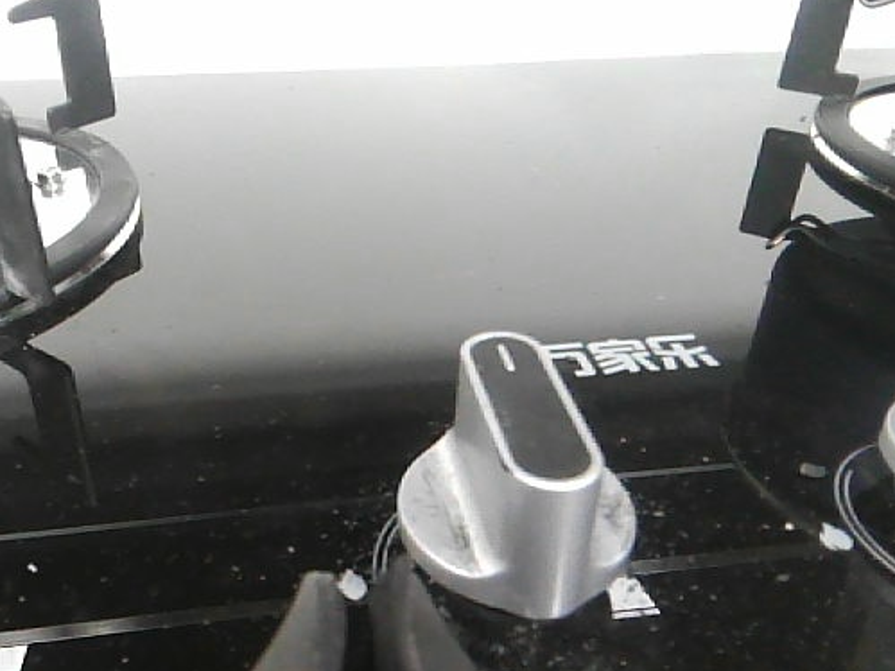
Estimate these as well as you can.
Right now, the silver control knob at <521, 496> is 3.5 cm from the gripper tips.
